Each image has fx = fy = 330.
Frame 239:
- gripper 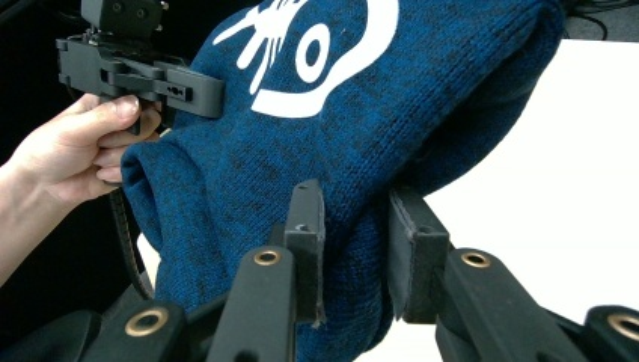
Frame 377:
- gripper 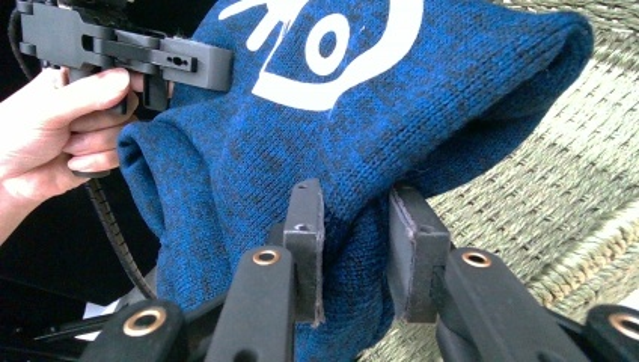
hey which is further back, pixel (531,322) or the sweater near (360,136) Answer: sweater near (360,136)
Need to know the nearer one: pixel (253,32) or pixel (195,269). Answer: pixel (195,269)
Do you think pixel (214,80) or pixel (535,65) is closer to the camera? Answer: pixel (535,65)
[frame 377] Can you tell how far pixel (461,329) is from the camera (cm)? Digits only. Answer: 6.3
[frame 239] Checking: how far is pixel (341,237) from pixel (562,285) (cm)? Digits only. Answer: 25.3
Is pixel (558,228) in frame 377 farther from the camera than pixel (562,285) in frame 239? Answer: Nope.
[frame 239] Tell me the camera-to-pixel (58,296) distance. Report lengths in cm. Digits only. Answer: 102.0
